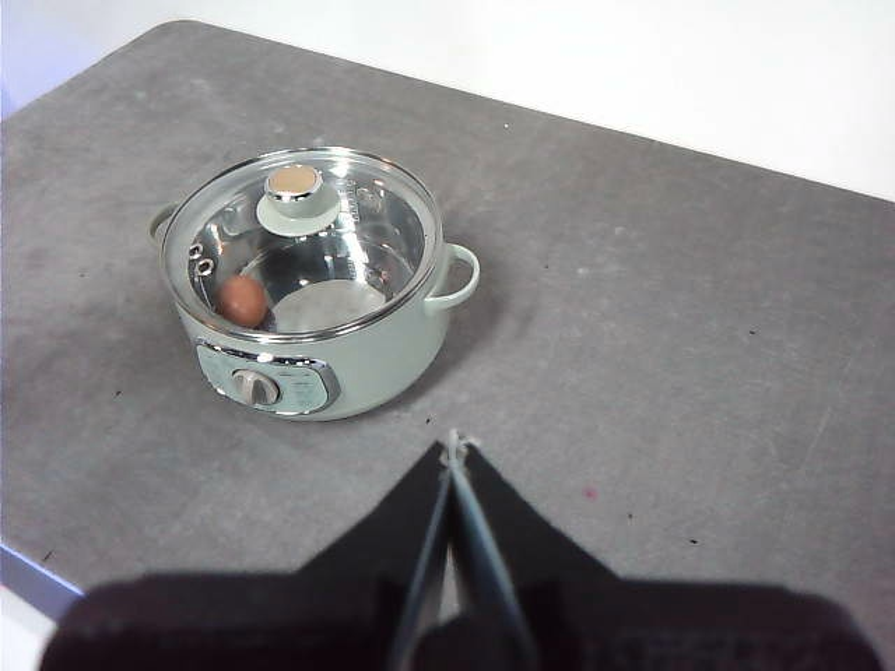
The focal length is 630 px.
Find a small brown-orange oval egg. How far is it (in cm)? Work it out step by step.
Position in the image: (245, 299)
Endpoints: (219, 288), (268, 312)
Size in the image = sqrt((268 - 219)^2 + (312 - 288)^2) = 55 px
Real size: about 5.3 cm
Distance = focal length * real size / size in the image = 630 * 5.3 / 55 = 60.7 cm
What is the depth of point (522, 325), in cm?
65.1
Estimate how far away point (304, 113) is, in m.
0.871
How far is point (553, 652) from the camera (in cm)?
6.1
